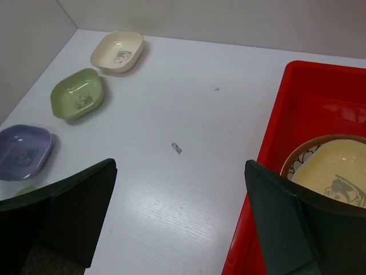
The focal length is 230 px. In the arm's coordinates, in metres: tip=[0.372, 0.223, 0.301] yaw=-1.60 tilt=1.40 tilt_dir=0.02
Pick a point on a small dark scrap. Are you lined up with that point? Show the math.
Small dark scrap: pixel (177, 148)
Where the gripper would land if lowered vertically: (225, 226)
Gap right in the image: about -0.091 m
Gap up in the image: about 0.158 m
Image right, in the arm's axes = (cos(yaw), sin(yaw)) = (cos(-1.60), sin(-1.60)) = (-0.029, -1.000)
Image up, in the arm's axes = (-sin(yaw), cos(yaw)) = (1.000, -0.029)
Move = gap right * image right + gap up * image up = -0.091 * (-0.029, -1.000) + 0.158 * (1.000, -0.029) = (0.161, 0.086) m
Goal = tip + move = (0.372, 0.223) + (0.161, 0.086) = (0.533, 0.309) m
Length of the move = sqrt(0.161^2 + 0.086^2) = 0.183 m
Lined up (within 0.02 m)? 0.183 >= 0.02, so no
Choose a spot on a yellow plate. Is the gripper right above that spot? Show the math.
Yellow plate: pixel (337, 172)
Where the gripper would land if lowered vertically: (225, 226)
Gap right in the image: about 0.184 m
Gap up in the image: about 0.070 m
Image right, in the arm's axes = (cos(yaw), sin(yaw)) = (cos(-1.60), sin(-1.60)) = (-0.029, -1.000)
Image up, in the arm's axes = (-sin(yaw), cos(yaw)) = (1.000, -0.029)
Move = gap right * image right + gap up * image up = 0.184 * (-0.029, -1.000) + 0.070 * (1.000, -0.029) = (0.065, -0.186) m
Goal = tip + move = (0.372, 0.223) + (0.065, -0.186) = (0.437, 0.037) m
Length of the move = sqrt(0.065^2 + (-0.186)^2) = 0.197 m
Lined up (within 0.02 m)? 0.197 >= 0.02, so no
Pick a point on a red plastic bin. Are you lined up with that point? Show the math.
Red plastic bin: pixel (320, 98)
Where the gripper would land if lowered vertically: (225, 226)
Gap right in the image: about 0.206 m
Gap up in the image: about 0.231 m
Image right, in the arm's axes = (cos(yaw), sin(yaw)) = (cos(-1.60), sin(-1.60)) = (-0.029, -1.000)
Image up, in the arm's axes = (-sin(yaw), cos(yaw)) = (1.000, -0.029)
Move = gap right * image right + gap up * image up = 0.206 * (-0.029, -1.000) + 0.231 * (1.000, -0.029) = (0.225, -0.213) m
Goal = tip + move = (0.372, 0.223) + (0.225, -0.213) = (0.597, 0.010) m
Length of the move = sqrt(0.225^2 + (-0.213)^2) = 0.310 m
Lined up (within 0.02 m)? 0.310 >= 0.02, so no
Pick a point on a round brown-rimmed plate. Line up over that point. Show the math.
Round brown-rimmed plate: pixel (297, 151)
Where the gripper would land if lowered vertically: (225, 226)
Gap right in the image: about 0.131 m
Gap up in the image: about 0.107 m
Image right, in the arm's axes = (cos(yaw), sin(yaw)) = (cos(-1.60), sin(-1.60)) = (-0.029, -1.000)
Image up, in the arm's axes = (-sin(yaw), cos(yaw)) = (1.000, -0.029)
Move = gap right * image right + gap up * image up = 0.131 * (-0.029, -1.000) + 0.107 * (1.000, -0.029) = (0.103, -0.134) m
Goal = tip + move = (0.372, 0.223) + (0.103, -0.134) = (0.475, 0.089) m
Length of the move = sqrt(0.103^2 + (-0.134)^2) = 0.169 m
Lined up already (within 0.02 m)? 0.169 >= 0.02, so no
